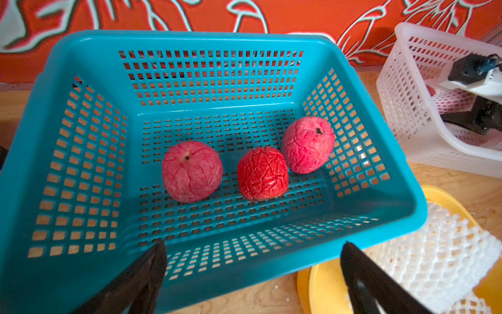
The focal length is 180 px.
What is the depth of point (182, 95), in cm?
27.3
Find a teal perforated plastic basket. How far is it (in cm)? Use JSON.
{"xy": [190, 39], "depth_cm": 22.2}
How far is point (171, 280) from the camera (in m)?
0.13
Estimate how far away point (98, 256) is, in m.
0.17
